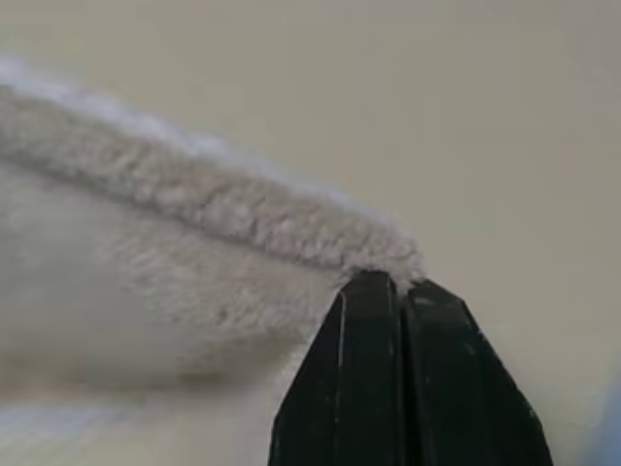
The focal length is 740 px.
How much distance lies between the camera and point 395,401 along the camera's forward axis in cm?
9.4

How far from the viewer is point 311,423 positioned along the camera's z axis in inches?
3.64

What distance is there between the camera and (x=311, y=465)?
3.38 inches

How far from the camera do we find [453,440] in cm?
8.6

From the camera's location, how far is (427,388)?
95mm

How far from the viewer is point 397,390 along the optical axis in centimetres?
9.7
